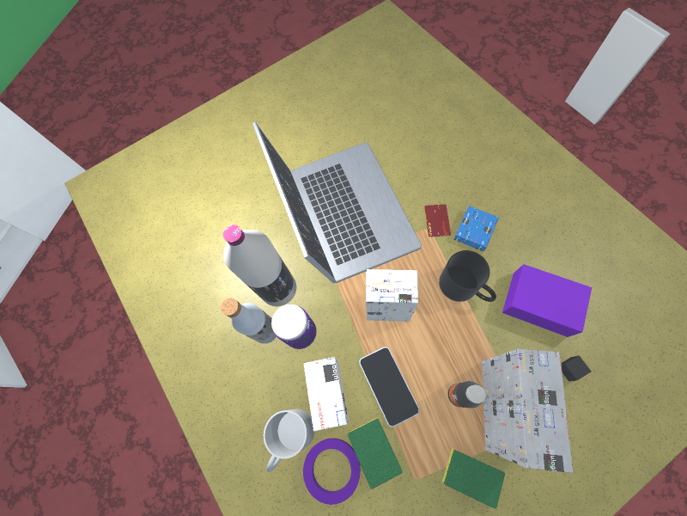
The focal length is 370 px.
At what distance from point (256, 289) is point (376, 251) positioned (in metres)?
0.302

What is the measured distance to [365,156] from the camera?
98.0 centimetres

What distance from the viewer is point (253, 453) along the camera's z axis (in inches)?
29.74

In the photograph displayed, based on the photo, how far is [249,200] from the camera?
970 millimetres

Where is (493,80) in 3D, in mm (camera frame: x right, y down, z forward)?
(807, -955, 1993)

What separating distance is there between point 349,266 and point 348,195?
0.190 metres

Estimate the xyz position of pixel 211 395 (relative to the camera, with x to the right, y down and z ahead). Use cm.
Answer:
(-28.6, 29.7, 80.2)

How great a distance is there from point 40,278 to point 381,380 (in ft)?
5.962

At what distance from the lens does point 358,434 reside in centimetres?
71.9

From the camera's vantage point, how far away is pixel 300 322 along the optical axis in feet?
2.357

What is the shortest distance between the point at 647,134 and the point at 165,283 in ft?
7.282

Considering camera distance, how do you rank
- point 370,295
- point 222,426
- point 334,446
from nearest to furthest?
point 370,295 < point 334,446 < point 222,426

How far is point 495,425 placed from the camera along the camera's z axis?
674mm

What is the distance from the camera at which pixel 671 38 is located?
2009 mm

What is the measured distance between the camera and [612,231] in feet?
2.853

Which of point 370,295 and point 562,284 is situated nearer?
point 370,295

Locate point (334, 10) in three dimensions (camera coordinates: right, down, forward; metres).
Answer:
(-0.055, -1.517, 2.274)

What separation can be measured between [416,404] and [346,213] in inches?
18.25

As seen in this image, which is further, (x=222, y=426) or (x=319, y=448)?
(x=222, y=426)

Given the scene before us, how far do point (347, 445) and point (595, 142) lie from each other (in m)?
1.883

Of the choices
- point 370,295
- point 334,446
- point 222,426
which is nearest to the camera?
point 370,295

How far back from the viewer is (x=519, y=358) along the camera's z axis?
0.587 m
